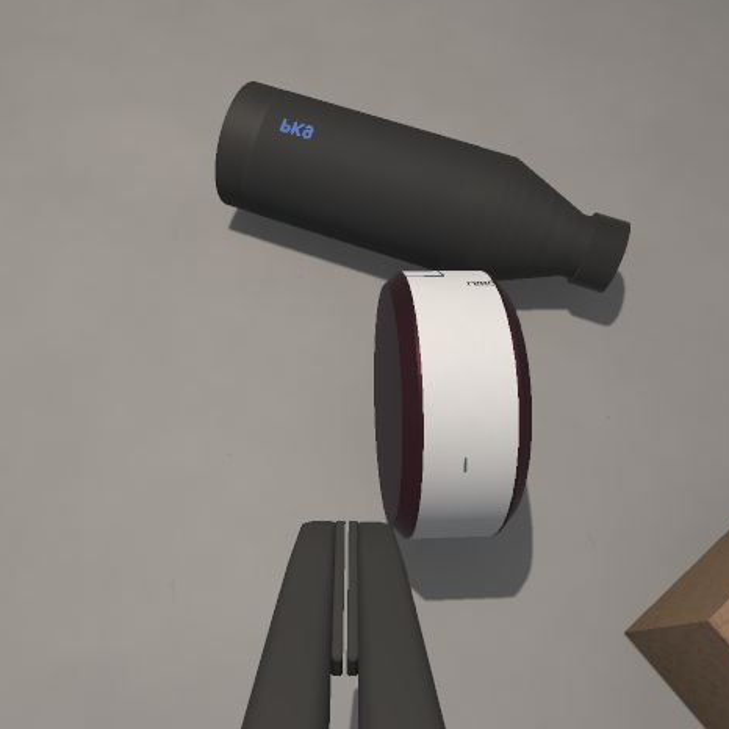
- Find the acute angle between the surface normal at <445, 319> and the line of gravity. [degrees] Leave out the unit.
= 8
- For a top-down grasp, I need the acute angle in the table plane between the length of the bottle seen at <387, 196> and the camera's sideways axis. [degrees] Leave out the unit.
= 19
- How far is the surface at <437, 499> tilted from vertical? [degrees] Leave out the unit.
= 28
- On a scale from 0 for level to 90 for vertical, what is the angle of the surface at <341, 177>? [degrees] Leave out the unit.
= 43
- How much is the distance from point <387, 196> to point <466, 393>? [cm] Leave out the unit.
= 10.7
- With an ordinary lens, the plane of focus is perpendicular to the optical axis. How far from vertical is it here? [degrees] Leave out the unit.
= 64
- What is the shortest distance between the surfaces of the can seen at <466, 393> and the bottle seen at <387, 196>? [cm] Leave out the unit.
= 2.4
